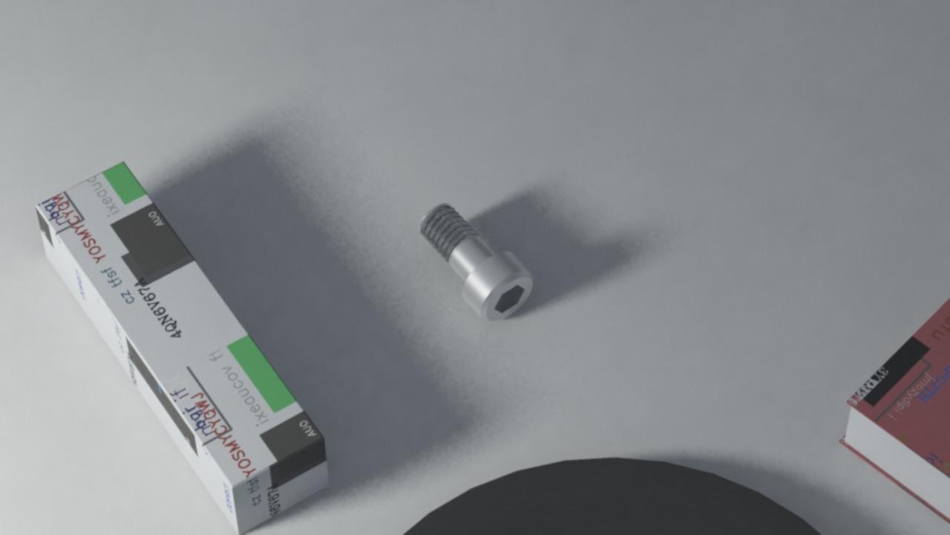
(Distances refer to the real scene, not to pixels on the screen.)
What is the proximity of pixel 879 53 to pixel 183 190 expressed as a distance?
35.1cm

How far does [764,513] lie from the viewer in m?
1.247

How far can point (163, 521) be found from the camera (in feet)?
4.142

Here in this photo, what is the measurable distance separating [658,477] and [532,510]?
0.191ft

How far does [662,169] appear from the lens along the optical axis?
1.372 m

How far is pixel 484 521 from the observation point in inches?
49.09

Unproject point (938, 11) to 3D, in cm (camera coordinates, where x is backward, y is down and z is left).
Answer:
(-142.6, -12.8, -23.3)

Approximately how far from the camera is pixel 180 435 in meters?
1.266

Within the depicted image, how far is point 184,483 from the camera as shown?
1.274 meters

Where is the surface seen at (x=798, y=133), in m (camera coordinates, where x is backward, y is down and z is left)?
(-1.383, -0.065, -0.157)

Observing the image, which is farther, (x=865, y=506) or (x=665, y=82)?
(x=665, y=82)

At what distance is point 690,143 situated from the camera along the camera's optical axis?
1380mm

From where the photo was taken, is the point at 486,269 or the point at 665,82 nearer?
the point at 486,269

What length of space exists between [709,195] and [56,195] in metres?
0.310

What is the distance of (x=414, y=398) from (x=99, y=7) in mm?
284

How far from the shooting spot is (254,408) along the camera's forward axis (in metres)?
1.246

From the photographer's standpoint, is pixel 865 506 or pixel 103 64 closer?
pixel 865 506
